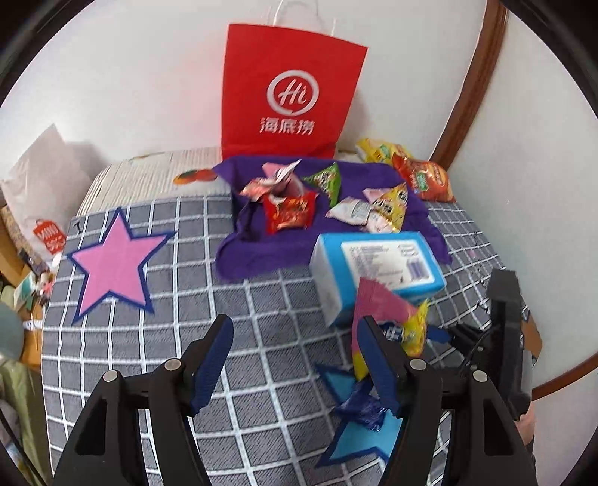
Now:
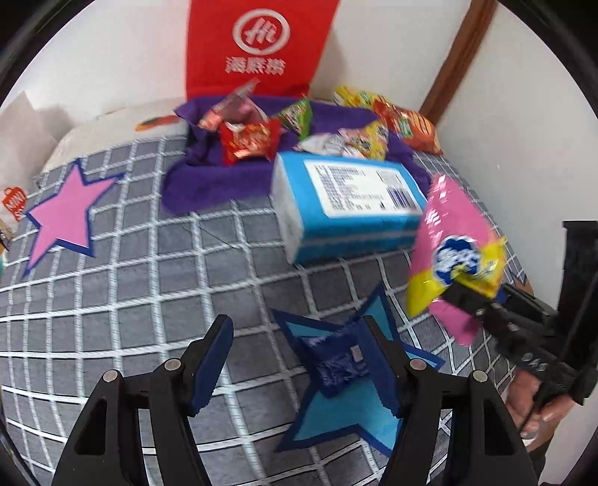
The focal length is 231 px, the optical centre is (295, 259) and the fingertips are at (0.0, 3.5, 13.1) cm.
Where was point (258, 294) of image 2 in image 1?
[304, 352]
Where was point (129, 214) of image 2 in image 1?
[183, 277]
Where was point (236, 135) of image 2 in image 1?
[278, 208]
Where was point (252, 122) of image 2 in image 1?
[292, 196]
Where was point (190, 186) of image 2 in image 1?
[242, 259]
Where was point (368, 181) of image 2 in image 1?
[391, 257]
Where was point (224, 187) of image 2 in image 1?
[270, 260]
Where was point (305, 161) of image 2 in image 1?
[342, 244]
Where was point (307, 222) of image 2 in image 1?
[345, 301]
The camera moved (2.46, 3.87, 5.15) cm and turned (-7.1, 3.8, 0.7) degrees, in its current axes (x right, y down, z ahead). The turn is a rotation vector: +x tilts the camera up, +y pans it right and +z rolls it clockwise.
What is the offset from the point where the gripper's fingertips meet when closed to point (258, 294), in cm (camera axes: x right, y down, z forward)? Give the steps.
In image 1: (304, 352)
Lens distortion: small
Corrected for the turn = (304, 352) rotated by (7.1, -3.8, -0.7) degrees = (290, 320)
Shift in x = 290 - 258 = 32 px
Pixels from centre = 290 - 295 = -5 px
Depth = (focal length * move right - pixels from centre * move ahead) / shift = (231 * 2.46 - (-5) * 5.15) / 32 = (568.26 - (-25.75)) / 32 = 594.01 / 32 = 18.6 cm
Right of the camera = (x - centre x) * depth / focal length = (258 - 295) * 18.6 / 231 = -3.0 cm
Down from the camera = (y - centre y) * depth / focal length = (294 - 259) * 18.6 / 231 = 2.8 cm
Offset = (right, down, depth) - fingertips = (-3.0, 2.8, 18.6) - (0.0, 3.5, 13.1) = (-3.0, -0.7, 5.5) cm
Between the fingers? no
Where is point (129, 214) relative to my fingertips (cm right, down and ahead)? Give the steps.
In image 1: (183, 277)
Lens distortion: too large to triangulate
Estimated depth ~ 18.9 cm
Right of the camera ~ -17.0 cm
Down from the camera ~ -4.6 cm
Offset = (right, down, depth) - fingertips = (-17.0, -4.6, 18.9) - (0.0, 3.5, 13.1) = (-17.0, -8.1, 5.8) cm
Between the fingers? no
